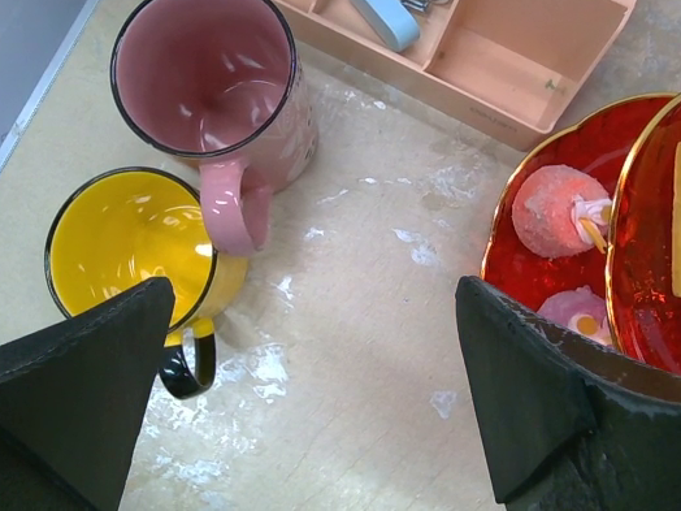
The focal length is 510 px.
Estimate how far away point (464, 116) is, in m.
0.332
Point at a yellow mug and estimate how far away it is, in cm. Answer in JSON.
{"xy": [130, 228], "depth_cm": 31.2}
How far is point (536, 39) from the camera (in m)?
0.320
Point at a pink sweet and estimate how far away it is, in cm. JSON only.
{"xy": [549, 193], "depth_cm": 28.9}
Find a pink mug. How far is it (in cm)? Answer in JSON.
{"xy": [208, 85], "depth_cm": 31.4}
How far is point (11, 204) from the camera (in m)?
0.347
